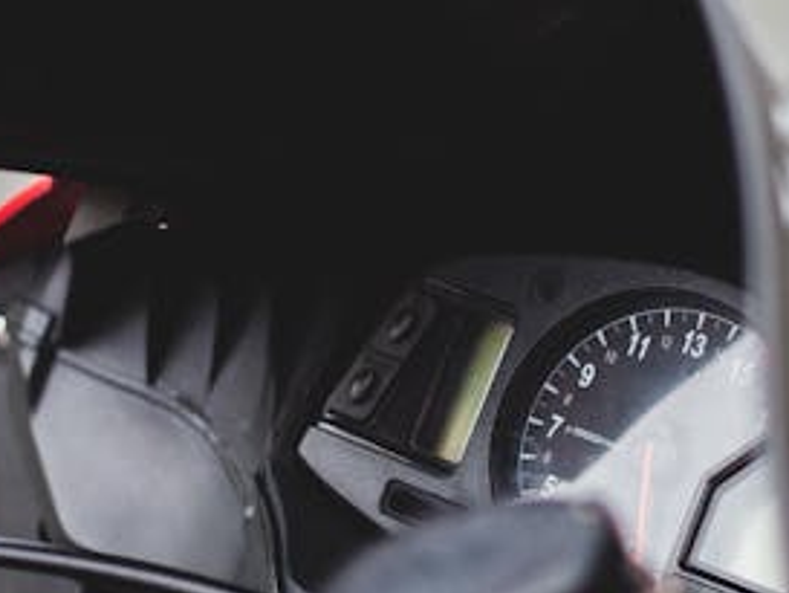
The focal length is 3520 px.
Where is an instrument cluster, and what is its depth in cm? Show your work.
Pixel: (579, 429)
Opposite edges: (371, 325), (781, 539)
Size in pixels = √((781 - 371)² + (539 - 325)²) = 462 px
True size ≈ 12.4 cm
Depth = focal length · true size / size in pixels = 3520 · 12.4 / 462 = 94.5 cm
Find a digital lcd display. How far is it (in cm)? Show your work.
Pixel: (466, 389)
Opposite edges: (434, 461), (495, 316)
Size in pixels = √((495 - 434)² + (461 - 316)²) = 157 px
True size ≈ 4.2 cm
Depth = focal length · true size / size in pixels = 3520 · 4.2 / 157 = 94.2 cm
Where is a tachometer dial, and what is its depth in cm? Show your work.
Pixel: (640, 417)
Opposite edges: (512, 493), (752, 334)
Size in pixels = √((752 - 512)² + (493 - 334)²) = 288 px
True size ≈ 7.6 cm
Depth = focal length · true size / size in pixels = 3520 · 7.6 / 288 = 92.9 cm
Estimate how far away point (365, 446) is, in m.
0.953
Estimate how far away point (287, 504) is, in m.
0.939
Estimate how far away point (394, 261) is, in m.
0.938
